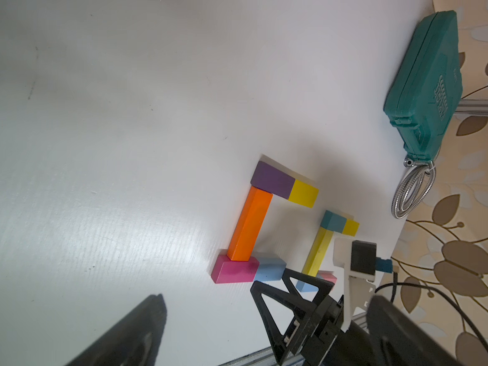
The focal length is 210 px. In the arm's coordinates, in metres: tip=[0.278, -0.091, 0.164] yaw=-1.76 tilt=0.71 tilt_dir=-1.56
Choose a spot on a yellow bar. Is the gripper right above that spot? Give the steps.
Yellow bar: at (316, 250)
Where the gripper would land: (167, 202)
Error right in the picture ≈ 0.229 m
Error up in the picture ≈ -0.147 m
Picture right, in the arm's axes = (cos(yaw), sin(yaw)) = (cos(-1.76), sin(-1.76)) = (-0.188, -0.982)
Picture up, in the arm's axes = (-sin(yaw), cos(yaw)) = (0.982, -0.188)
Move = error right × picture right + error up × picture up = 0.229 × (-0.188, -0.982) + (-0.147) × (0.982, -0.188) = (-0.187, -0.197) m
Target = tip + move = (0.278, -0.091) + (-0.187, -0.197) = (0.091, -0.288) m
Distance to move = √((-0.187)² + (-0.197)²) = 0.272 m
Lined up (within 0.02 m)? 0.272 ≥ 0.02, so no
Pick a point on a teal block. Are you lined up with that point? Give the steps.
Teal block: at (332, 220)
Where the gripper would land: (167, 202)
Error right in the picture ≈ 0.260 m
Error up in the picture ≈ -0.098 m
Picture right, in the arm's axes = (cos(yaw), sin(yaw)) = (cos(-1.76), sin(-1.76)) = (-0.188, -0.982)
Picture up, in the arm's axes = (-sin(yaw), cos(yaw)) = (0.982, -0.188)
Move = error right × picture right + error up × picture up = 0.260 × (-0.188, -0.982) + (-0.098) × (0.982, -0.188) = (-0.145, -0.237) m
Target = tip + move = (0.278, -0.091) + (-0.145, -0.237) = (0.133, -0.328) m
Distance to move = √((-0.145)² + (-0.237)²) = 0.278 m
Lined up (within 0.02 m)? 0.278 ≥ 0.02, so no
